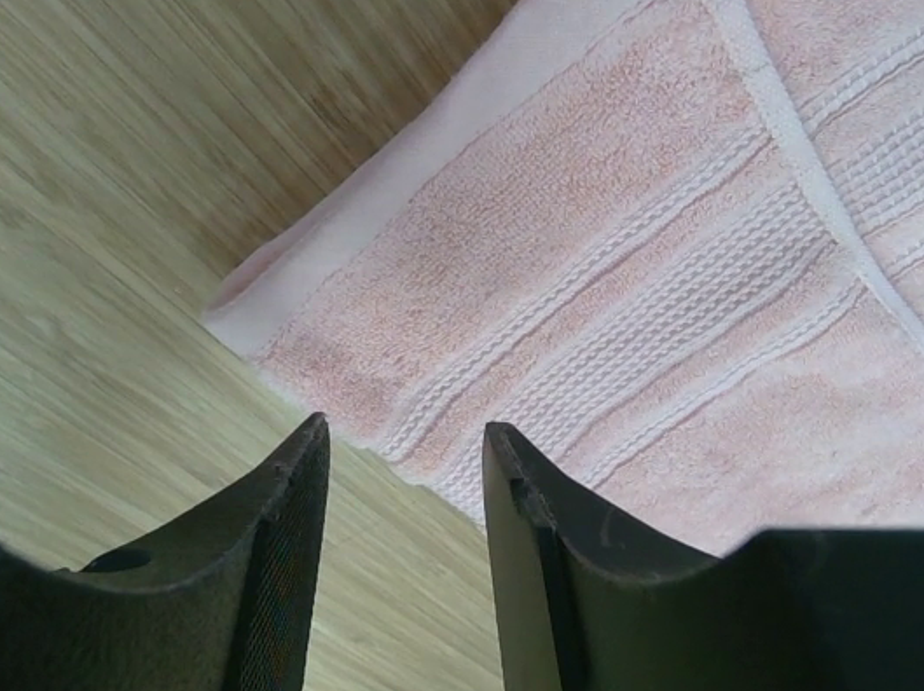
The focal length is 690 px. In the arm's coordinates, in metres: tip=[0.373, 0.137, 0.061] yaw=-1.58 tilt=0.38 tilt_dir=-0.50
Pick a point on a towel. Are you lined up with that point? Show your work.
Towel: pixel (671, 239)
Going straight down, the gripper lands at: (383, 338)
Gap right in the image: about 0.080 m
Gap up in the image: about 0.022 m
Image right, in the arm's axes = (cos(yaw), sin(yaw)) = (cos(-1.58), sin(-1.58)) = (-0.009, -1.000)
Image up, in the arm's axes = (-sin(yaw), cos(yaw)) = (1.000, -0.009)
Move = gap right * image right + gap up * image up = 0.080 * (-0.009, -1.000) + 0.022 * (1.000, -0.009) = (0.021, -0.080) m
Target = tip + move = (0.373, 0.137) + (0.021, -0.080) = (0.394, 0.057) m
Distance to move = sqrt(0.021^2 + (-0.080)^2) = 0.083 m
Lined up (within 0.02 m)? 0.083 >= 0.02, so no
